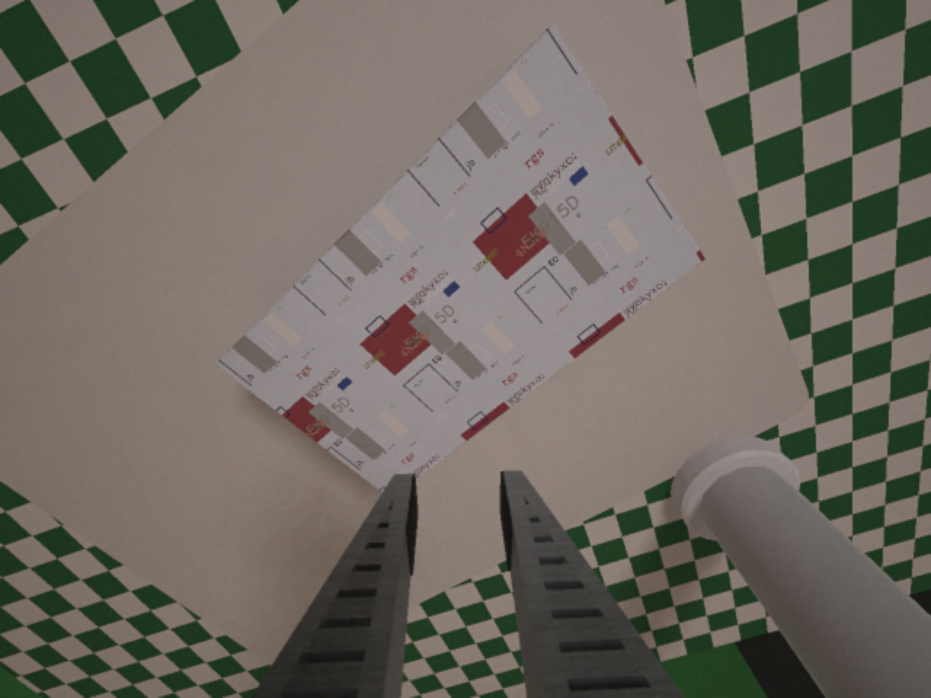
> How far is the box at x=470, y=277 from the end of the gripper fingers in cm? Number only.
11.9
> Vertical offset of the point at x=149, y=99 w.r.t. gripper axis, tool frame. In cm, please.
9.6 up
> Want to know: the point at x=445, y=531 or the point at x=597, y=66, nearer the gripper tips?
point at x=597, y=66
